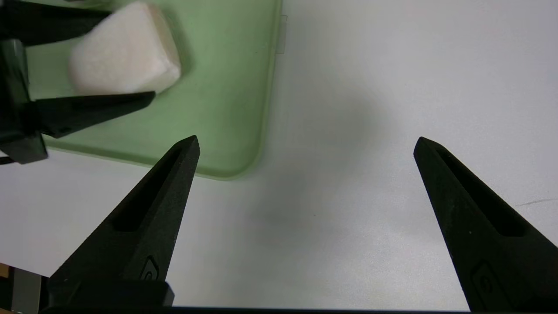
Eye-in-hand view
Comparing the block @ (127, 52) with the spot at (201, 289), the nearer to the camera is the block @ (127, 52).
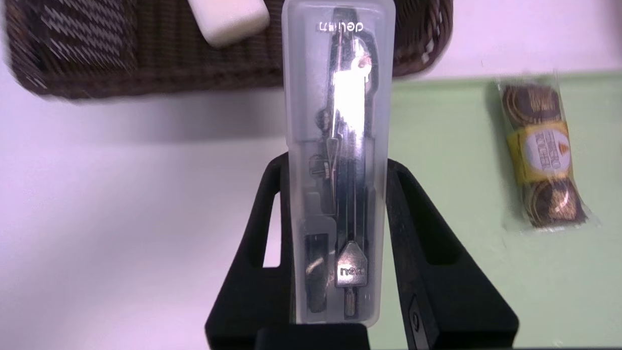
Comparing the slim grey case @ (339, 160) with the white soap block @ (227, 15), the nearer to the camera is the slim grey case.
